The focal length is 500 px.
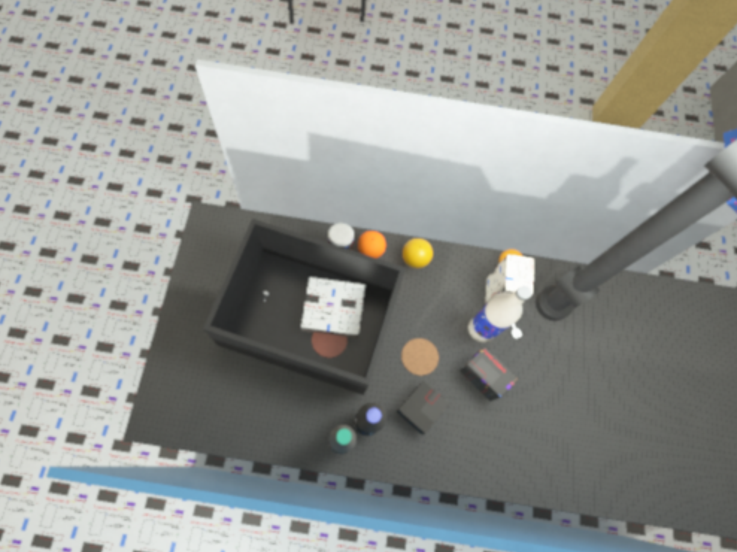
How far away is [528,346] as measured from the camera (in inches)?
53.06

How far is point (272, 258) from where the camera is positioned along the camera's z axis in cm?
137.5

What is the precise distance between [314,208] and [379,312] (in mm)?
759

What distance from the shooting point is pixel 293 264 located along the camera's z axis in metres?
1.373

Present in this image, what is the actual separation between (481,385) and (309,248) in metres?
0.555

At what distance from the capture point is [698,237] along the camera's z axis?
1.791 meters

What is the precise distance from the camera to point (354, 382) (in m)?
1.137

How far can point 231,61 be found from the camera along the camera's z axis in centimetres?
259.4

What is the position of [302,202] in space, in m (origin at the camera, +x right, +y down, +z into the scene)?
(-0.260, -0.285, 1.932)

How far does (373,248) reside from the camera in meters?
1.344

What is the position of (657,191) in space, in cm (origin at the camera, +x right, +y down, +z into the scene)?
(88.5, -25.7, 157.7)

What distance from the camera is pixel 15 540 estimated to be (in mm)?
1731

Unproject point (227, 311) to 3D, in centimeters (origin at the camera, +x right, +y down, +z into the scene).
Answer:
(-35.3, 8.8, 122.3)

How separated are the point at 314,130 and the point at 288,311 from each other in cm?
56.9

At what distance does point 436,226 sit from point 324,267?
2.445ft

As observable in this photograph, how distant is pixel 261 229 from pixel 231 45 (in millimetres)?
1821

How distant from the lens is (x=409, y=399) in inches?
47.98

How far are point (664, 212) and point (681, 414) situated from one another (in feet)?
2.199
